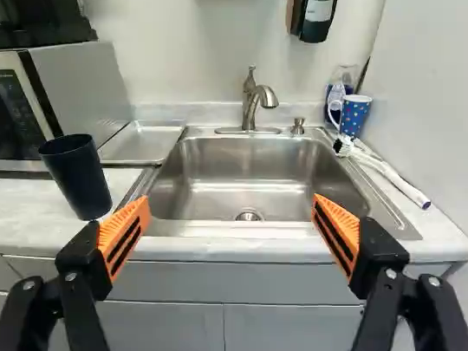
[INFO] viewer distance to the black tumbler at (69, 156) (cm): 35.8
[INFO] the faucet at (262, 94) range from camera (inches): 22.6
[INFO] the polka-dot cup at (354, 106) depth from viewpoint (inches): 27.0
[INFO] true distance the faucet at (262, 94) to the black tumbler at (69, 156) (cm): 46.1
